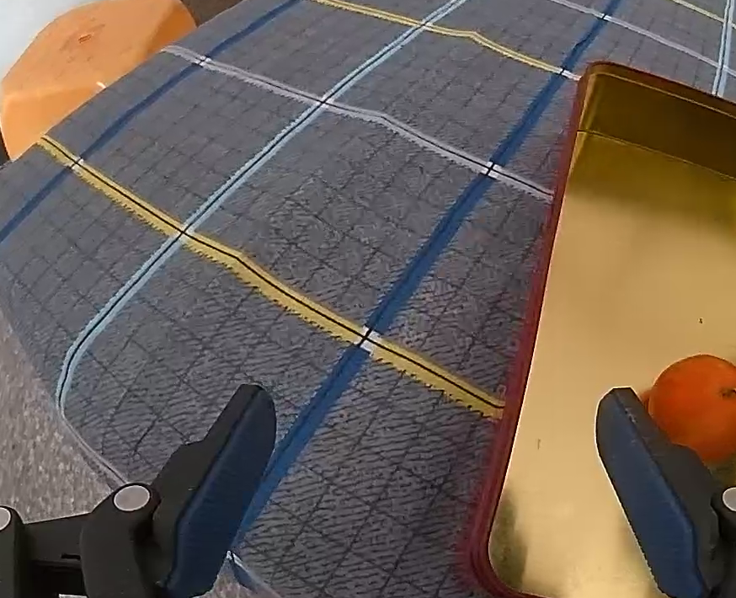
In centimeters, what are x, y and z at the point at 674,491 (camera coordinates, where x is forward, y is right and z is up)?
(7.1, 5.0, -3.4)

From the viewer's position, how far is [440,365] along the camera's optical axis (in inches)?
7.52

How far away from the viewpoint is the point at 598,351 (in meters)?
0.189

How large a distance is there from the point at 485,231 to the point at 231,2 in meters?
1.557

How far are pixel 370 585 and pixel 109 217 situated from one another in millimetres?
205

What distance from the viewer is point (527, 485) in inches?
6.47

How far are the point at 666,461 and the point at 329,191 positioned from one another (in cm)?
19.2

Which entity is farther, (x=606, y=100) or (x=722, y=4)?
(x=722, y=4)

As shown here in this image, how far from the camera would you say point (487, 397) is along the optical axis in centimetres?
18.3

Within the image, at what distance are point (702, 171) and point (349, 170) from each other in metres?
0.194

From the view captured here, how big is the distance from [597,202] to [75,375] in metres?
0.250

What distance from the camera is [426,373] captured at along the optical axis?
0.190 m

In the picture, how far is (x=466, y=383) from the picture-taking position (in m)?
0.187

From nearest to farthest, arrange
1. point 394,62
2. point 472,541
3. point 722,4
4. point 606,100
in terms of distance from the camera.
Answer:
point 472,541, point 606,100, point 394,62, point 722,4

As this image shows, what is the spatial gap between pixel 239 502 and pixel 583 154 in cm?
23.3

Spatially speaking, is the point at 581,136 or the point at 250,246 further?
the point at 581,136

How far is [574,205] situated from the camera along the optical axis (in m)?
0.227

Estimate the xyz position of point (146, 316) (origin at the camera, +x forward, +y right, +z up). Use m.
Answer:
(0.207, -0.095, -0.009)

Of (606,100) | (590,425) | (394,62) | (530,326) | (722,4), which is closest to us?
(530,326)

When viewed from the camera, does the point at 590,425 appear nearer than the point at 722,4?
Yes

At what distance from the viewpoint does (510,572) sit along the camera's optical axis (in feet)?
0.489

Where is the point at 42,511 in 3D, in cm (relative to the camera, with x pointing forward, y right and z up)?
(72.5, -58.2, -38.1)

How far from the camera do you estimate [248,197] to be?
0.238 metres
